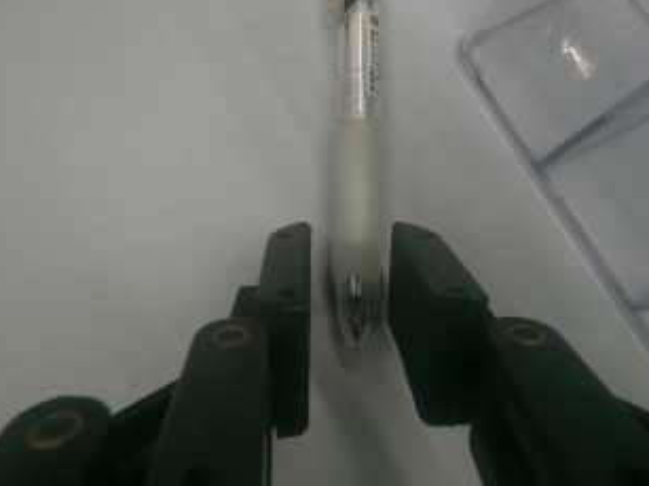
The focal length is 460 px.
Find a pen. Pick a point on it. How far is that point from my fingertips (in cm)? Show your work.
Where the fingertips would meet: at (338, 259), depth ~ 11.2 cm
Pen: at (356, 269), depth ~ 10.9 cm
Forward = object depth - fingertip depth = 10.9 - 11.2 = -0.3 cm
Right of the fingertips ~ 0.4 cm
Down from the fingertips ~ 0.2 cm
Straight-line distance = sqrt(forward**2 + right**2 + down**2) = sqrt((-0.3)**2 + 0.4**2 + 0.2**2) = 0.5 cm
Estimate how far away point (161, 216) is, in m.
0.12
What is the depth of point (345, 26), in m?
0.13
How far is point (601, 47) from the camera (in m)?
0.13
